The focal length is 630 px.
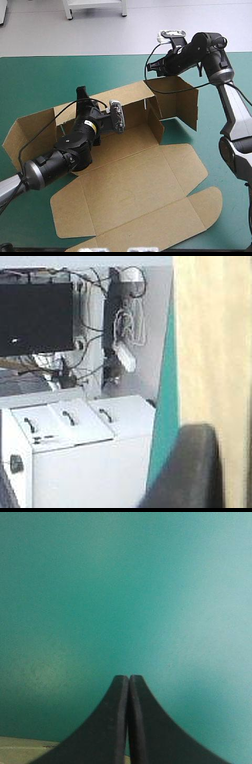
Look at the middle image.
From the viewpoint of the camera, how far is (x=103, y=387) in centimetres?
333.2

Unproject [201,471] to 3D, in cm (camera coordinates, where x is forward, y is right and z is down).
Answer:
(9.8, 1.2, 1.4)

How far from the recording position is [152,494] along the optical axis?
94mm

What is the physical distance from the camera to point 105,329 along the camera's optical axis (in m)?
3.034

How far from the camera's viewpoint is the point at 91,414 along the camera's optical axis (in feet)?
9.639

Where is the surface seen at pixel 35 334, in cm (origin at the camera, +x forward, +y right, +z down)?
(301.3, -41.5, -22.3)

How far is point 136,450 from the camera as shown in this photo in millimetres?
2754

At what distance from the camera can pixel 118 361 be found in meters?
3.180

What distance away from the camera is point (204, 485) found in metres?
0.094

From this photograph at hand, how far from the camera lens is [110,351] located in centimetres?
311.5

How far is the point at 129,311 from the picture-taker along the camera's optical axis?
303.6cm
